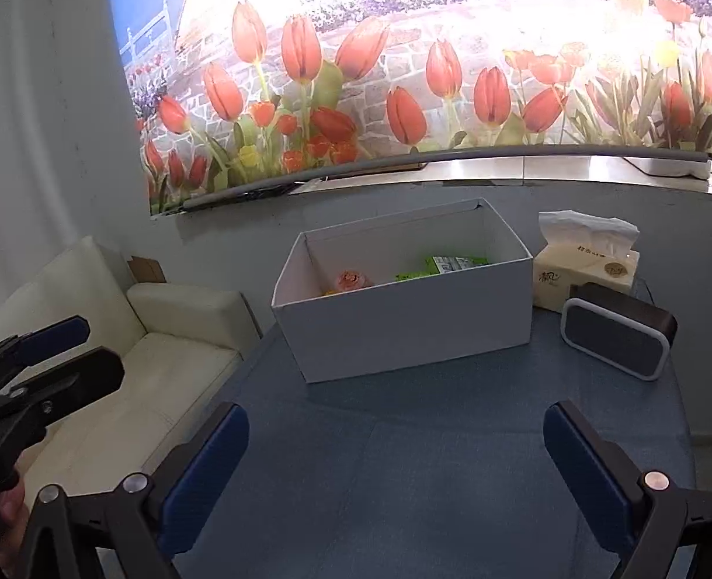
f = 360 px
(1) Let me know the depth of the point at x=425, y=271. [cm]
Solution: 57.6 cm
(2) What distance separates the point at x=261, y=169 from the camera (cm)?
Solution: 69.3 cm
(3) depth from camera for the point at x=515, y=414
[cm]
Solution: 32.3 cm
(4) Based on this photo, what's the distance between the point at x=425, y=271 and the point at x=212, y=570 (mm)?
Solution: 512 mm
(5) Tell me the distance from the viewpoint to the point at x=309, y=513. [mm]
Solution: 288 mm
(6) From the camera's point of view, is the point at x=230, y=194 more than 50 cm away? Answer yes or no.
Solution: Yes
